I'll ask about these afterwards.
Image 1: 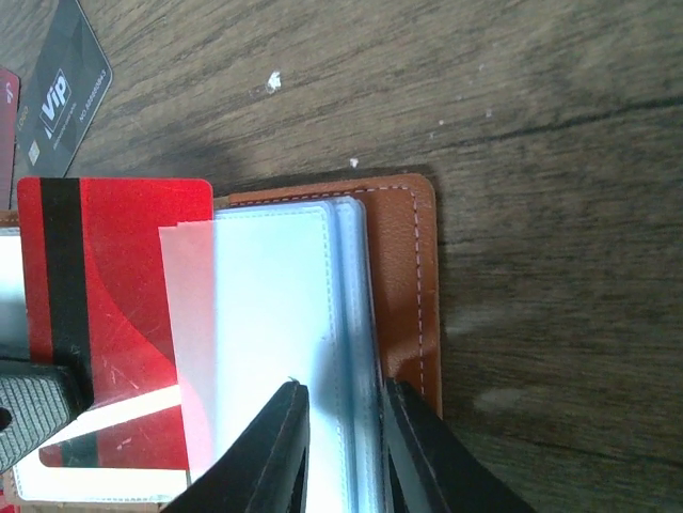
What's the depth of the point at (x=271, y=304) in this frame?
0.10 m.
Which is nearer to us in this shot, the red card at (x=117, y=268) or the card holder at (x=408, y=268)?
The card holder.
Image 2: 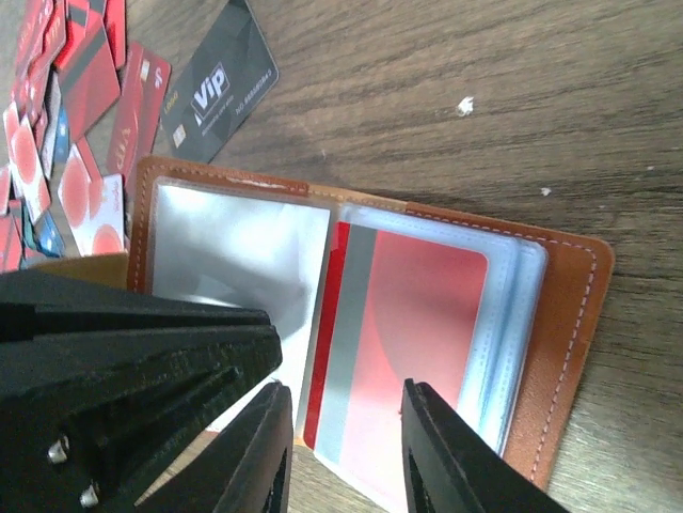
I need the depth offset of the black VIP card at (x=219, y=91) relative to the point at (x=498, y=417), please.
0.09 m.
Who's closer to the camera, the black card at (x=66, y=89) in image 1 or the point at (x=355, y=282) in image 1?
The point at (x=355, y=282) in image 1.
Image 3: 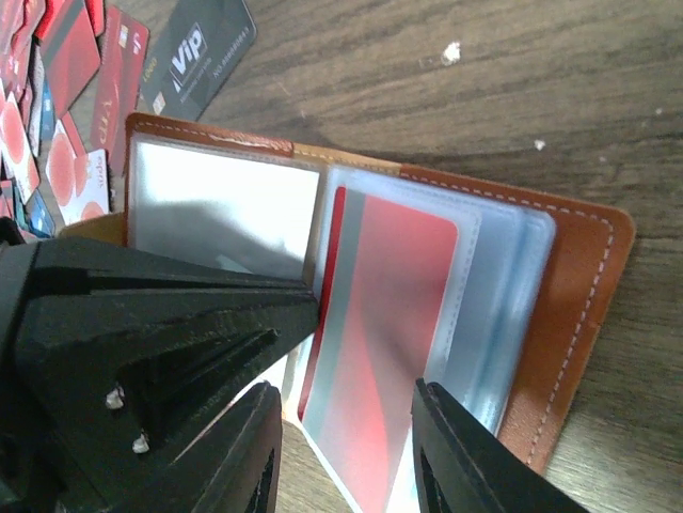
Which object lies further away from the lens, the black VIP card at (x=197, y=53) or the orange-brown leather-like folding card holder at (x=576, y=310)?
The black VIP card.
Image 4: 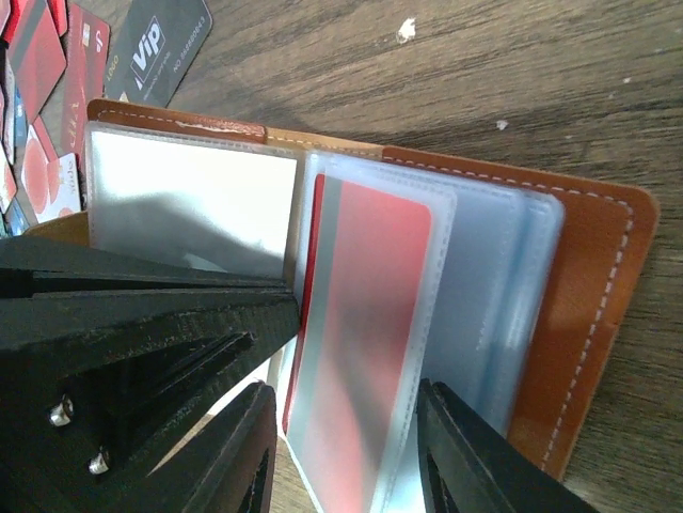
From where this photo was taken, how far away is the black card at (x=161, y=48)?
0.18 m.
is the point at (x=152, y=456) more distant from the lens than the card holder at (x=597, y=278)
Yes.
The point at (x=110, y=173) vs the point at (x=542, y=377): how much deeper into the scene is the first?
0.04 m.
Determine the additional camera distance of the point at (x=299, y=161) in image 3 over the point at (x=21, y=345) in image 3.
0.05 m.
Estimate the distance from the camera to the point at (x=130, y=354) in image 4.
0.10 m.
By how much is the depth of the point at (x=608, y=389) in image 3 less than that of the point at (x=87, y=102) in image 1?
0.08 m.
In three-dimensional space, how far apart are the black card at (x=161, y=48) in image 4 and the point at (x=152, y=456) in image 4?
0.16 m.
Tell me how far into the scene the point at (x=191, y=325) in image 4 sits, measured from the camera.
0.10 m.
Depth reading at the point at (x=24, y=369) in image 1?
0.11 m.
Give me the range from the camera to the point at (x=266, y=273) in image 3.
0.15 m.
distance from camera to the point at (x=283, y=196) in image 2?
0.14 m.
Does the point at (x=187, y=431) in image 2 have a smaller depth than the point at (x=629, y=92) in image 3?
No.
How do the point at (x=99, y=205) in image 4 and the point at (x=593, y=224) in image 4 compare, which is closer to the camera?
The point at (x=593, y=224) in image 4.
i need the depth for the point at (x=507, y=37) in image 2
0.12 m.
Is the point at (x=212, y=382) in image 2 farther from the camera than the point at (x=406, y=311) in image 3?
Yes.
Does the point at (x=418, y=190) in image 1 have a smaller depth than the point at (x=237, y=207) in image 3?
Yes.
